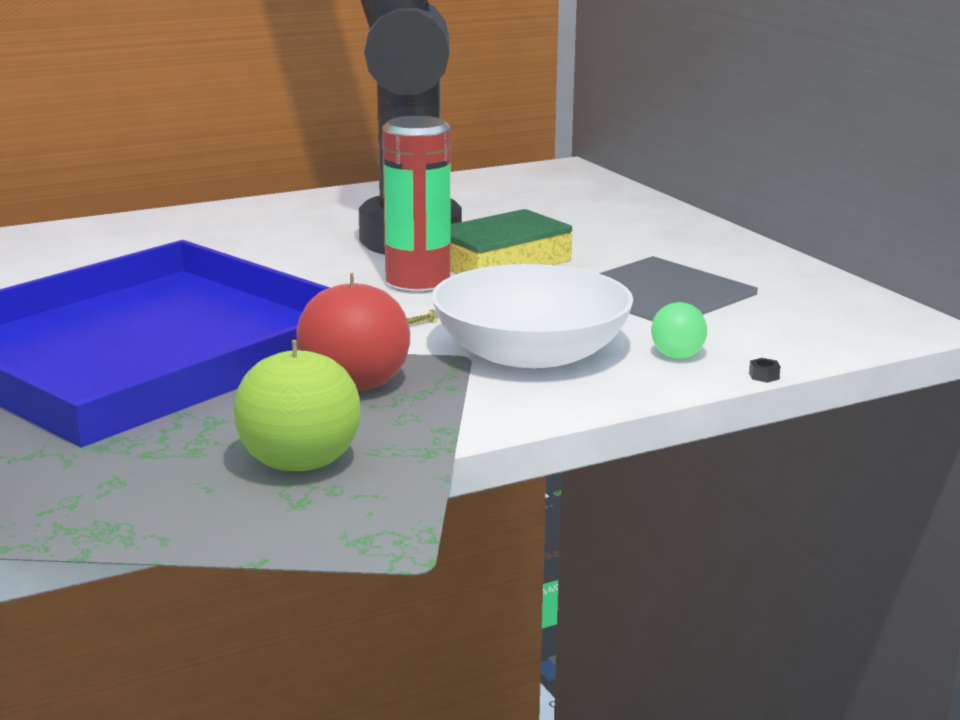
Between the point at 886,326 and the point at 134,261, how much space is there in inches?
23.23

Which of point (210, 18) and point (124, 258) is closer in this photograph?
point (124, 258)

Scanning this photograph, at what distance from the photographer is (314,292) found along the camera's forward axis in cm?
105.4

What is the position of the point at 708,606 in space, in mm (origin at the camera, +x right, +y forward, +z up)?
(238, 1459, -257)

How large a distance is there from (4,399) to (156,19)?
0.585 m

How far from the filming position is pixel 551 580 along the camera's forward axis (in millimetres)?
2431

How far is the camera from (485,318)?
3.396ft

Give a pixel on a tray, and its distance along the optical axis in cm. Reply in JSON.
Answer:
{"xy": [140, 337], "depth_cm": 101.9}

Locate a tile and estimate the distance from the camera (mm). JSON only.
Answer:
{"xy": [676, 286], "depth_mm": 1123}

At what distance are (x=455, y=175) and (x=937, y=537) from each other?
0.617 metres

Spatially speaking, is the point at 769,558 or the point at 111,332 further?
the point at 769,558

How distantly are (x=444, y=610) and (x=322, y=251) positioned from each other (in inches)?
27.74

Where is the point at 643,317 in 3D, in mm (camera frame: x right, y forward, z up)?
(125, 1072, 33)

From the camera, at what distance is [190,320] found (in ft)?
3.451

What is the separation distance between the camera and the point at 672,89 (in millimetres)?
1361

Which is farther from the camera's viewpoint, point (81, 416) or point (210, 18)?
point (210, 18)

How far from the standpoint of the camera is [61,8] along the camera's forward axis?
4.338ft

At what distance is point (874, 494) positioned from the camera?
3.923 feet

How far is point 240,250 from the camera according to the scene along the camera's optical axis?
122.4 centimetres
